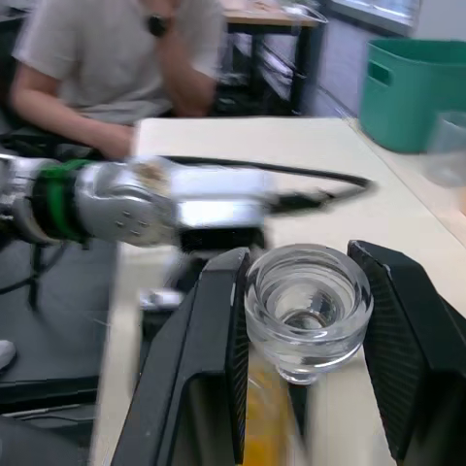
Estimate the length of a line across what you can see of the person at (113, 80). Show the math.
True span ≈ 45.6 cm
Edge pixels: (14, 80), (216, 80)
Apparent span = 216 − 14 = 202 px
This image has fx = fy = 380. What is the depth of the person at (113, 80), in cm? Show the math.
Distance from the camera = focal length × true span ÷ apparent span = 380 × 45.6 ÷ 202 = 85.8 cm
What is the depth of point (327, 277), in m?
0.091
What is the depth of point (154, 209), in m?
0.250
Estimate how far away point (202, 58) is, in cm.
90.9
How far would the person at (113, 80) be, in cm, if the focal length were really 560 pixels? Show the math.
Distance from the camera = focal length × true span ÷ apparent span = 560 × 45.6 ÷ 202 = 126.4 cm
